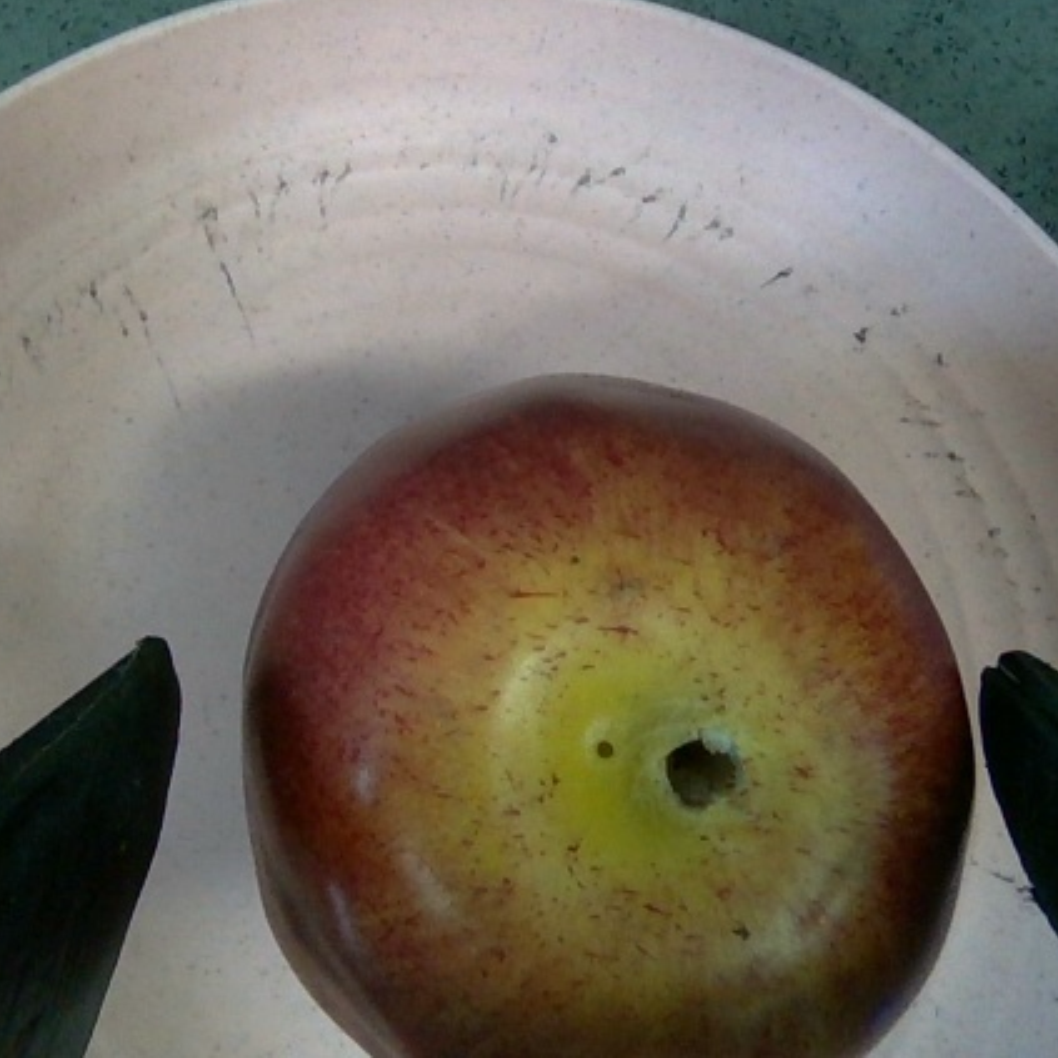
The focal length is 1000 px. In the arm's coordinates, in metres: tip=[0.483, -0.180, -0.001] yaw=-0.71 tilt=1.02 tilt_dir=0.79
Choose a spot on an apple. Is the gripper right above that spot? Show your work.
Apple: at (611, 771)
Going straight down, the gripper lands at: (565, 682)
Gap right in the image ≈ 0.000 m
Gap up in the image ≈ -0.012 m
Image right, in the arm's axes = (cos(yaw), sin(yaw)) = (cos(-0.71), sin(-0.71)) = (0.758, -0.652)
Image up, in the arm's axes = (-sin(yaw), cos(yaw)) = (0.652, 0.758)
Move = gap right × image right + gap up × image up = 0.000 × (0.758, -0.652) + (-0.012) × (0.652, 0.758) = (-0.008, -0.009) m
Target = tip + move = (0.483, -0.180) + (-0.008, -0.009) = (0.475, -0.189) m
Length of the move = √((-0.008)² + (-0.009)²) = 0.012 m
Lined up (within 0.02 m)? 0.012 < 0.02, so yes
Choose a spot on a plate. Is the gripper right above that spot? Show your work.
Plate: at (26, 421)
Going straight down, the gripper lands at: (565, 682)
Gap right in the image ≈ -0.076 m
Gap up in the image ≈ 0.052 m
Image right, in the arm's axes = (cos(yaw), sin(yaw)) = (cos(-0.71), sin(-0.71)) = (0.758, -0.652)
Image up, in the arm's axes = (-sin(yaw), cos(yaw)) = (0.652, 0.758)
Move = gap right × image right + gap up × image up = -0.076 × (0.758, -0.652) + 0.052 × (0.652, 0.758) = (-0.024, 0.089) m
Target = tip + move = (0.483, -0.180) + (-0.024, 0.089) = (0.459, -0.091) m
Length of the move = √((-0.024)² + 0.089²) = 0.092 m
Lined up (within 0.02 m)? 0.092 ≥ 0.02, so no
